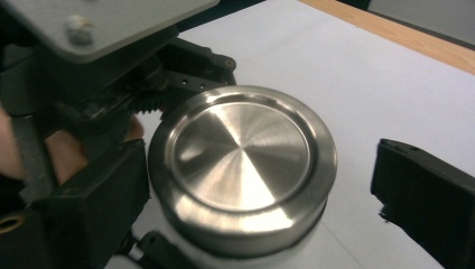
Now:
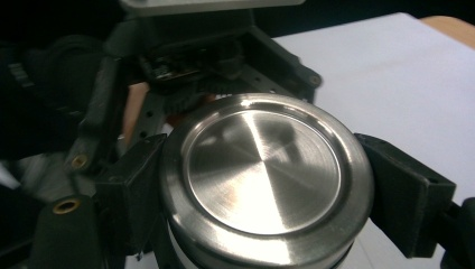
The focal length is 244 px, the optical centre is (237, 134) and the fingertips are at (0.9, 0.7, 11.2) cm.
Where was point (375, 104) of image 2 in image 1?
[284, 78]
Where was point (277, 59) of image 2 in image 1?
[193, 56]
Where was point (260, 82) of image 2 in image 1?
[187, 82]
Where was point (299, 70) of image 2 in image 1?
[214, 58]
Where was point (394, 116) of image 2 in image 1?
[301, 85]
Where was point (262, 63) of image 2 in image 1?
[180, 63]
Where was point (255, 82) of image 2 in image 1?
[184, 84]
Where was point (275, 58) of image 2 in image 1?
[190, 56]
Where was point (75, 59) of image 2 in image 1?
out of view
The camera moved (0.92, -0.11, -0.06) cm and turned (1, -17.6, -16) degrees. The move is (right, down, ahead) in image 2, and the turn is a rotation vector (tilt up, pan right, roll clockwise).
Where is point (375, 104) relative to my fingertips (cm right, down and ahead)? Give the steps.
Same point in image 1: (284, 78)
Lens distortion: small
Corrected for the turn = (284, 78) rotated by (-1, 17.6, 16) degrees = (384, 104)
Disparity in x = 384 - 375 = 9 px, too small to triangulate
Depth ≈ 31.1 cm
Right of the camera ≈ 17.8 cm
Down from the camera ≈ -3.8 cm
Offset = (right, down, depth) - fingertips = (17.8, -3.8, 31.1) - (0.9, 0.7, 11.2) = (16.9, -4.5, 19.9) cm
Is that point where the fingertips would close? no
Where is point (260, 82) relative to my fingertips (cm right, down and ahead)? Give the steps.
Same point in image 1: (187, 82)
Lens distortion: small
Corrected for the turn = (187, 82) rotated by (-1, 17.6, 16) degrees = (277, 85)
Disparity in x = 277 - 260 = 17 px
Pixels from centre = 277 - 237 = 40 px
Depth = (focal length · move right - pixels from centre · move ahead) / disparity = (244 · 0.92 - 40 · (-0.06)) / 17 = (224.48 - (-2.4)) / 17 = 226.88 / 17 = 13.3 cm
Right of the camera = (x - centre x) · depth / focal length = (260 - 237) · 13.3 / 244 = 1.3 cm
Down from the camera = (y - centre y) · depth / focal length = (82 - 134) · 13.3 / 244 = -2.8 cm
Offset = (right, down, depth) - fingertips = (1.3, -2.8, 13.3) - (0.9, 0.7, 11.2) = (0.4, -3.5, 2.1) cm
Is that point where the fingertips would close? no
